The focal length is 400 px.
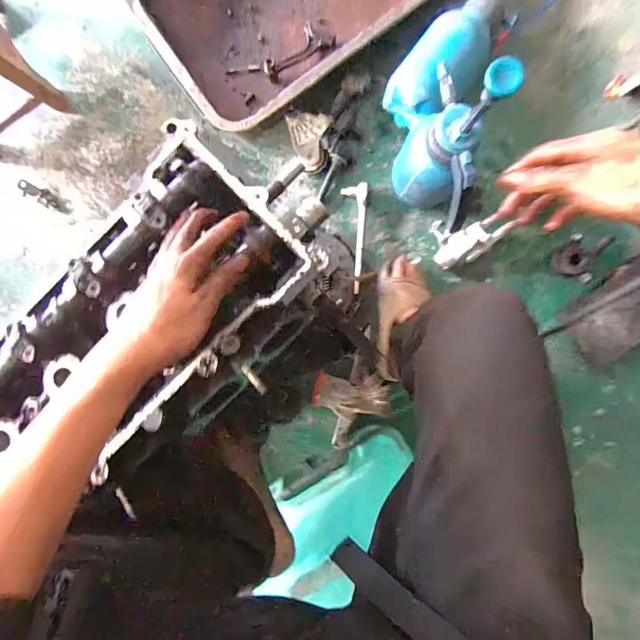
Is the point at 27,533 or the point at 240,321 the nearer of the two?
the point at 27,533

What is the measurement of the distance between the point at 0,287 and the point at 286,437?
0.745 metres

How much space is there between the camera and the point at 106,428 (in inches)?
10.05

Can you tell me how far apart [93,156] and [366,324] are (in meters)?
0.742

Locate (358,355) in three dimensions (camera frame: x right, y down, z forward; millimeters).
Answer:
(85, 80, 891)

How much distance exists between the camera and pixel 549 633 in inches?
13.32

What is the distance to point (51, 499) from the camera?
0.225m

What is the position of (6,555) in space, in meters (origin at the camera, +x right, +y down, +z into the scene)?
(-0.158, 0.119, 0.202)

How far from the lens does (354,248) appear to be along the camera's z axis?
87.1cm

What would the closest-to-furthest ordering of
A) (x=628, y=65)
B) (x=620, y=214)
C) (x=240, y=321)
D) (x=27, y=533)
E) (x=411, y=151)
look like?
(x=27, y=533) < (x=620, y=214) < (x=240, y=321) < (x=411, y=151) < (x=628, y=65)

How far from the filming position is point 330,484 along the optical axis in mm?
786

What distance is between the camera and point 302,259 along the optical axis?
36.4cm

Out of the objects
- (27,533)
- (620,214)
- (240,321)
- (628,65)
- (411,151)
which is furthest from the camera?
(628,65)

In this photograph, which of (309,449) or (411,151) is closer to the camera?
(411,151)

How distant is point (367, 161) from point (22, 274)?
0.832 metres

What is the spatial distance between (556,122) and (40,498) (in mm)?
1114

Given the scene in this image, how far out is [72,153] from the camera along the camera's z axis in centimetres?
92.5

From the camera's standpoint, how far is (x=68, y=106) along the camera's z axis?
917 millimetres

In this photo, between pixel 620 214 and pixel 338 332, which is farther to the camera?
pixel 338 332

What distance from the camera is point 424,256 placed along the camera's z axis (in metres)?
0.900

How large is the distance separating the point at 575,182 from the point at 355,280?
0.595 metres

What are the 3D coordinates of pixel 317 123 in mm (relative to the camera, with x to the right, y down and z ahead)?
(-6, -420, 858)

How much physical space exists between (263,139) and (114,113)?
13.79 inches
